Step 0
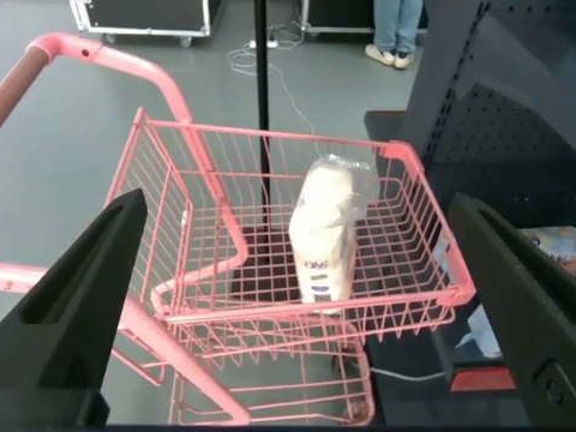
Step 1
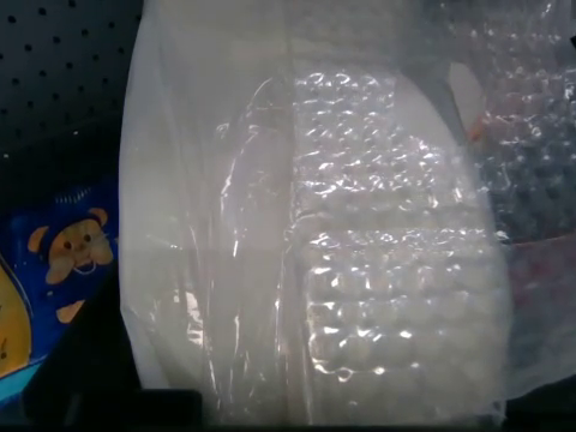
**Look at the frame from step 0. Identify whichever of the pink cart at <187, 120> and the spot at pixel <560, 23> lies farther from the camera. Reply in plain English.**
The more distant is the pink cart at <187, 120>.

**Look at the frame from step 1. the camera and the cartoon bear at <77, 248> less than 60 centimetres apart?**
Yep.

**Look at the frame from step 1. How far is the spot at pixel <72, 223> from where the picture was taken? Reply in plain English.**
Maybe 31.4 centimetres.

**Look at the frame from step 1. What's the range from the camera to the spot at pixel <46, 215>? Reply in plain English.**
Looks like 31.9 centimetres.

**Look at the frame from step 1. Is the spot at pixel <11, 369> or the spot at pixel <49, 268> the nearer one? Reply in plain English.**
That's the spot at pixel <11, 369>.

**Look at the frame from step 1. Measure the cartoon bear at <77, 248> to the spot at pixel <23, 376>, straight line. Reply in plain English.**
It's about 9.6 centimetres.

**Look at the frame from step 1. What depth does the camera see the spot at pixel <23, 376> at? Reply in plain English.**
25.3 centimetres or so.

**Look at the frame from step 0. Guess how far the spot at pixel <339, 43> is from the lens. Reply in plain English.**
It's 238.4 centimetres away.

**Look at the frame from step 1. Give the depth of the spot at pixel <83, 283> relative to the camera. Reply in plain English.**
About 28.0 centimetres.

